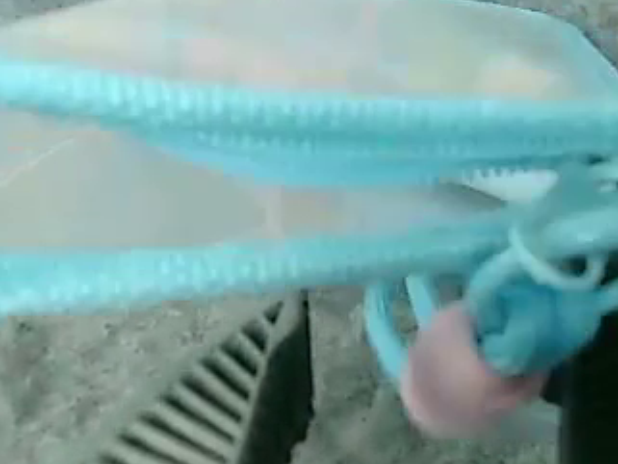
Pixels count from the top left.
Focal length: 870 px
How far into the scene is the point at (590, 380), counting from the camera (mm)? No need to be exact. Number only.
105

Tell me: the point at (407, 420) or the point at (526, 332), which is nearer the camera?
point at (526, 332)

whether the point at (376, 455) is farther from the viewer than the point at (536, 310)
Yep.

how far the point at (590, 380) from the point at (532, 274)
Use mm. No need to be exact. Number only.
20

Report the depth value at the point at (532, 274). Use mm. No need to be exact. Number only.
94

